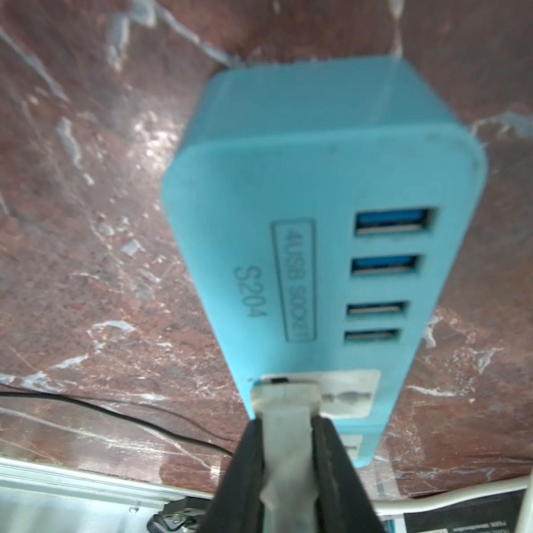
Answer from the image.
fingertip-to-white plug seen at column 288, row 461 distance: 2.0 centimeters
